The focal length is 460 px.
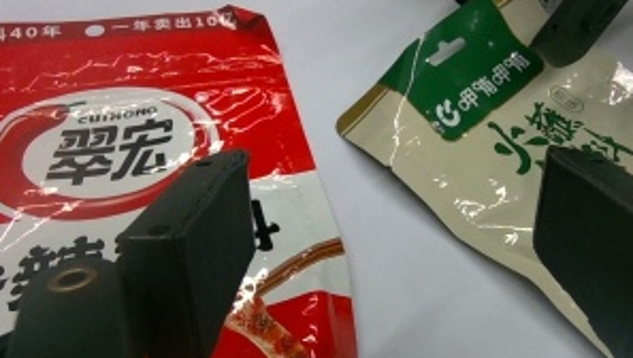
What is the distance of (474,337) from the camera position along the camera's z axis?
14.9 cm

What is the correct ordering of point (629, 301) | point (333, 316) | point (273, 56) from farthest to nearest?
point (273, 56), point (333, 316), point (629, 301)

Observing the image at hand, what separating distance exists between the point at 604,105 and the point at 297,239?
6.28 inches

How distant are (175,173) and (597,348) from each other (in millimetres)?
165

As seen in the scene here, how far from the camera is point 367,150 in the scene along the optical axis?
0.639 ft

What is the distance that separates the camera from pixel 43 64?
8.31 inches

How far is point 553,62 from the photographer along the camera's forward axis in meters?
0.190

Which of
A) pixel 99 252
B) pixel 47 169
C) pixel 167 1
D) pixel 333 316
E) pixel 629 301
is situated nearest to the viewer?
pixel 629 301

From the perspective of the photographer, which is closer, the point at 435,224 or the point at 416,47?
the point at 435,224

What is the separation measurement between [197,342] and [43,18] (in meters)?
0.224

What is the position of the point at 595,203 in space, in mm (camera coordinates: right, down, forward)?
(52, 4, 81)

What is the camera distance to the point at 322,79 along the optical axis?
0.222 m

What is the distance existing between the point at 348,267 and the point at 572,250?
0.087m

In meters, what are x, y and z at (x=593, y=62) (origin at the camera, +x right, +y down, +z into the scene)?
(0.136, -0.057, 0.215)

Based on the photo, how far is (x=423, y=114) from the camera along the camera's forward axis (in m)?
0.196

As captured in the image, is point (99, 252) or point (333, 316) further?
point (99, 252)

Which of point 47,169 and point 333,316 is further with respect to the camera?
point 47,169

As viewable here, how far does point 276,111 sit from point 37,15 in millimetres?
133

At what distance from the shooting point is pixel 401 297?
6.19 inches

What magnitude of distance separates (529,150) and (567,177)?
112mm

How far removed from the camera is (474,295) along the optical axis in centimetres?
15.8

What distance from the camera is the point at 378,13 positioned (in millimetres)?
254

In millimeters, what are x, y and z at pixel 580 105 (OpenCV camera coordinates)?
(124, -35, 206)
